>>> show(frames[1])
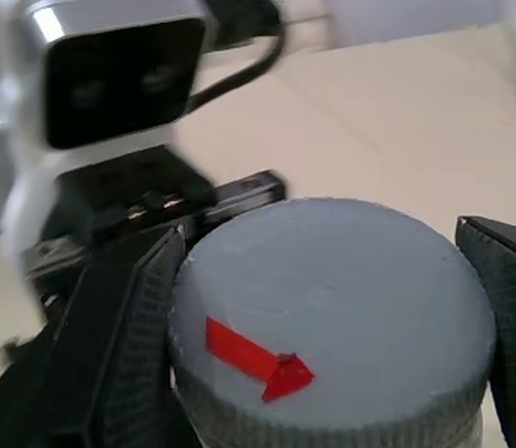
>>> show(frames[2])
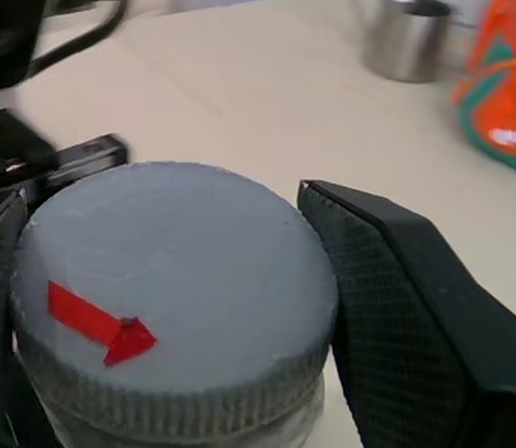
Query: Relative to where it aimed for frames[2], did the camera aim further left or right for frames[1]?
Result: left
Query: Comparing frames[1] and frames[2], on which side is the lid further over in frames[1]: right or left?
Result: right
